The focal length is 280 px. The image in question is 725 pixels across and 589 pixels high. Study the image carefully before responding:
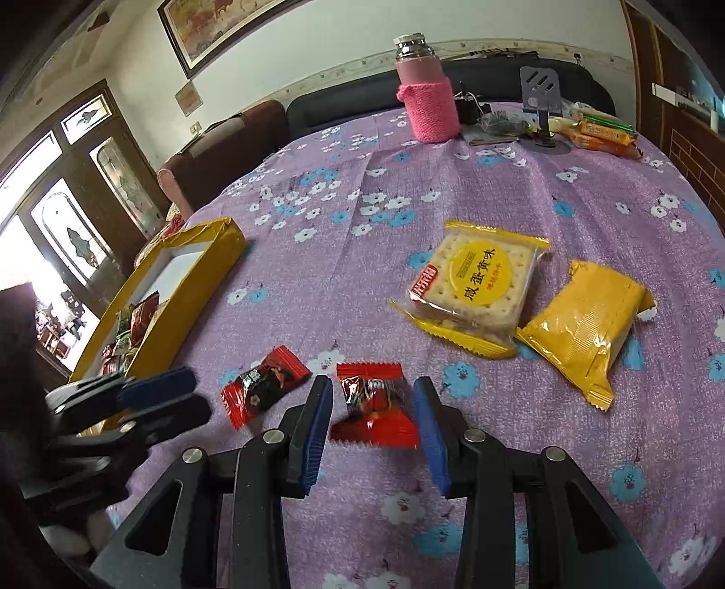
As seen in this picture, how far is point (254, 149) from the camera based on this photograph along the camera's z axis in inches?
54.59

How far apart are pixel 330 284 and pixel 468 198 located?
156 mm

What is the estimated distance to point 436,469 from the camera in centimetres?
7.3

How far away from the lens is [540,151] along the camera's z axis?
0.277m

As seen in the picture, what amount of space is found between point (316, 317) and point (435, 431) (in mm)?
143

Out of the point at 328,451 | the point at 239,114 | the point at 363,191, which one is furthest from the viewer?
the point at 239,114

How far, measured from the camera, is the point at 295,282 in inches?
9.49

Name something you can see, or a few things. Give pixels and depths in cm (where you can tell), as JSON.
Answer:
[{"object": "pink-sleeved bottle", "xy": [426, 104], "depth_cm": 31.8}, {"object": "yellow pack", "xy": [585, 322], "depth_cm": 11.0}, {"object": "phone stand", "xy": [542, 91]}, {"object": "cracker pack", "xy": [476, 281], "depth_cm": 15.8}]

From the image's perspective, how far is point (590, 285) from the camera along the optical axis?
119mm

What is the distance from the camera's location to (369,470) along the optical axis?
12.6 cm

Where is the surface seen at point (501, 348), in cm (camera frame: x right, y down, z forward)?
(7.1, 1.9, 13.8)

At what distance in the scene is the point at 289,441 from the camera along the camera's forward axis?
0.077 m

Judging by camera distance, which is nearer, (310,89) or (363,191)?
(363,191)

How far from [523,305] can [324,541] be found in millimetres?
168

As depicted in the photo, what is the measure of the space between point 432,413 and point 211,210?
0.498 m

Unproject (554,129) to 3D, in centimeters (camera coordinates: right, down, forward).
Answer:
(28.1, -27.8, 28.6)

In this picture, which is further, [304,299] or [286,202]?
[286,202]

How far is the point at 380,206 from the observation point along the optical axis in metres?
0.280
